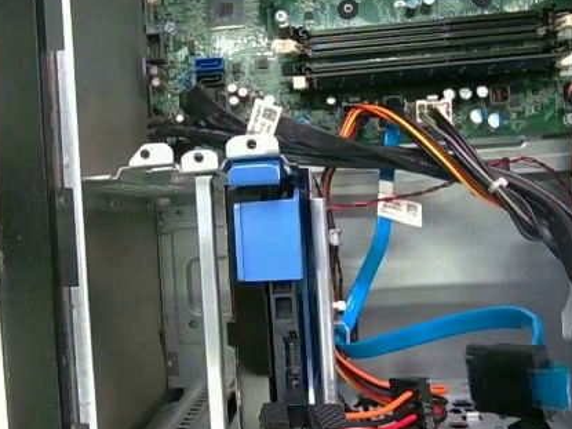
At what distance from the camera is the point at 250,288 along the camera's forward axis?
185mm

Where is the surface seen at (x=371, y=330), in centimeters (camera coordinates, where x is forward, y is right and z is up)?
(33.5, 5.2, -7.1)

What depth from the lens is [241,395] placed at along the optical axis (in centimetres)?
18.6

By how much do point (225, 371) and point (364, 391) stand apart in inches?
2.82

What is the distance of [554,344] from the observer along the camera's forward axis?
327mm

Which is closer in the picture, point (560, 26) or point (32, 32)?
point (32, 32)

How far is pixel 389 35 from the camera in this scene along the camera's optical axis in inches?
12.26

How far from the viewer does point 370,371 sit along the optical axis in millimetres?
337

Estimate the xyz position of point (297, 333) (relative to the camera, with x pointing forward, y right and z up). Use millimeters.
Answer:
(184, 4, -40)

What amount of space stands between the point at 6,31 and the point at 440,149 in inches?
7.37

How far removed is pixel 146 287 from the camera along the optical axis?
1.009 feet

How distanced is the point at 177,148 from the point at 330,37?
0.354ft

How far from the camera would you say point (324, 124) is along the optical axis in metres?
0.320

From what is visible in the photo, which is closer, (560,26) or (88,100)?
(88,100)

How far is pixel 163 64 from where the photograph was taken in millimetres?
323

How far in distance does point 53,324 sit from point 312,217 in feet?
0.300

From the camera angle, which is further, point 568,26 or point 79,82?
point 568,26

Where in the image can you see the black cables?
[557,225]
